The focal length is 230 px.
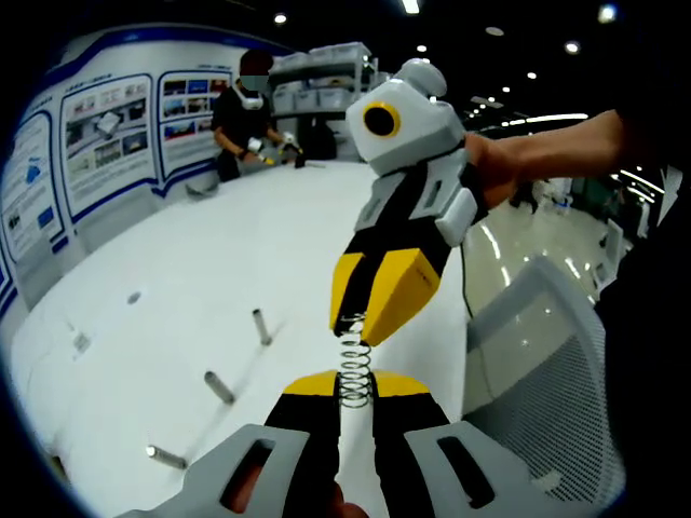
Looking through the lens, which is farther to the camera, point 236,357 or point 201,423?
point 236,357

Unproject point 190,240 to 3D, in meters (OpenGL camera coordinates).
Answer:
(-0.440, 0.068, -0.525)

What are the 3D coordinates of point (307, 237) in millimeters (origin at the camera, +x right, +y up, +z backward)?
(-100, 64, -539)

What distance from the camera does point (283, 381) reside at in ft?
0.781

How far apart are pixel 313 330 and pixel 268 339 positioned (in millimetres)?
65

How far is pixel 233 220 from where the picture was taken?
63.3cm

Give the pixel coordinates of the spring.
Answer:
(354, 368)

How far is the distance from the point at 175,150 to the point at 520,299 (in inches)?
100.42

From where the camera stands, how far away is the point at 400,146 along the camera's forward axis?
0.143 m

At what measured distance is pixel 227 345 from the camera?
271 millimetres

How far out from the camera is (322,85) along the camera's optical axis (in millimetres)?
2839

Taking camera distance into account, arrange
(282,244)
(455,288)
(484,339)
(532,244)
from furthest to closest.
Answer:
(532,244), (282,244), (455,288), (484,339)

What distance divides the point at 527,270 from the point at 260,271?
45.0 cm

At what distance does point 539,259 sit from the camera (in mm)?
228

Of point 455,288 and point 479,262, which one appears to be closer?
point 455,288

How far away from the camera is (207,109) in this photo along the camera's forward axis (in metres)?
1.643

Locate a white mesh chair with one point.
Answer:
(541, 356)

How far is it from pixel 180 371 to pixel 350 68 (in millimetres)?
2684

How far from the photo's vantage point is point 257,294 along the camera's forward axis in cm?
36.5
